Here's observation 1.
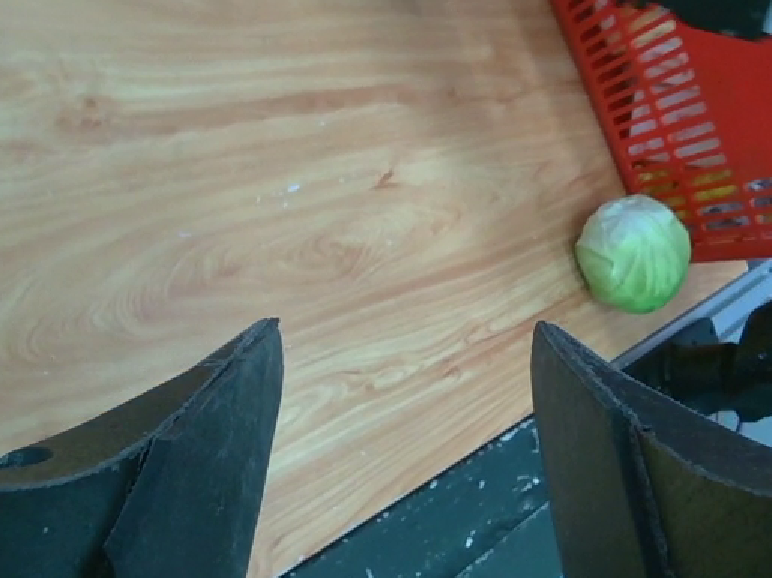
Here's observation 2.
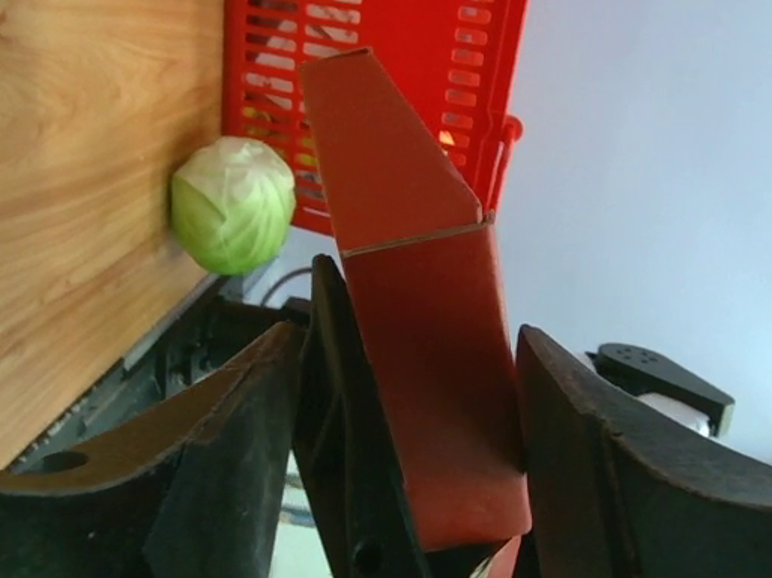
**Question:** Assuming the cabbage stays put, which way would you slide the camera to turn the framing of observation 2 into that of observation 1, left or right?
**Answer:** left

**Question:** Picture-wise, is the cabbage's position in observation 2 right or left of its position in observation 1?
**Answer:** left

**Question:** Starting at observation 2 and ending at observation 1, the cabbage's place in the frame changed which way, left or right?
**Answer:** right

